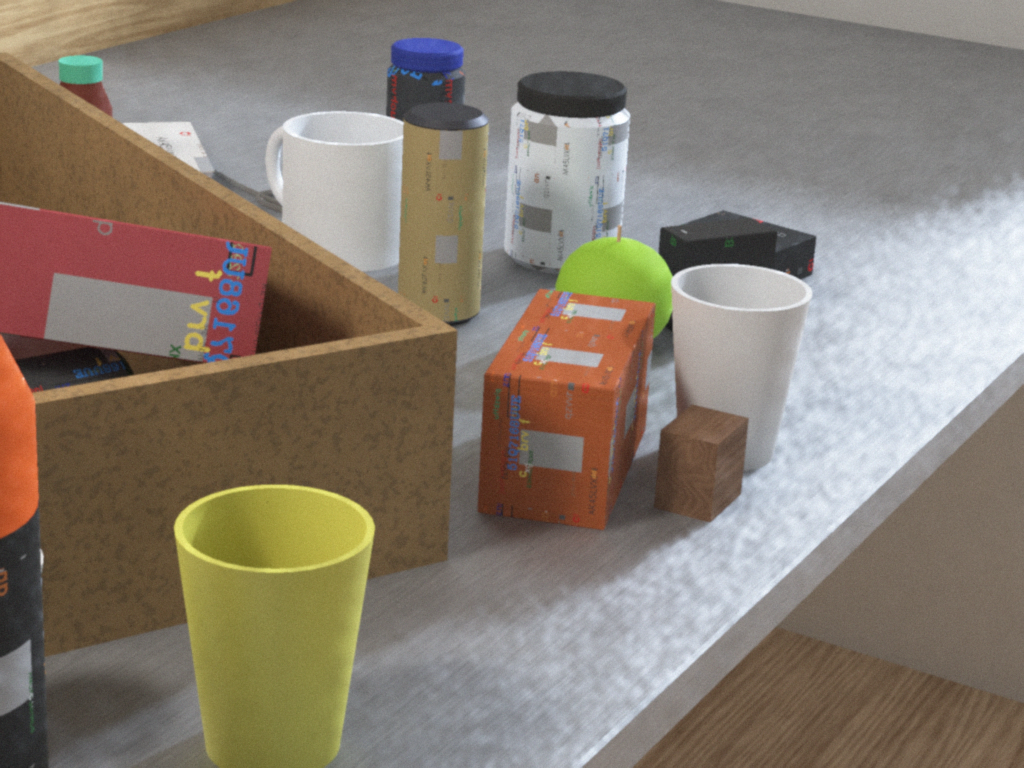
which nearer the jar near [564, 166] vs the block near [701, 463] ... the block
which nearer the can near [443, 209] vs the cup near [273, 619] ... the cup
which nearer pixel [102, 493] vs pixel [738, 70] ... pixel [102, 493]
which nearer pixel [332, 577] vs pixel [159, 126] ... pixel [332, 577]
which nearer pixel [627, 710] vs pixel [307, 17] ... pixel [627, 710]
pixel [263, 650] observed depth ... 0.790 metres
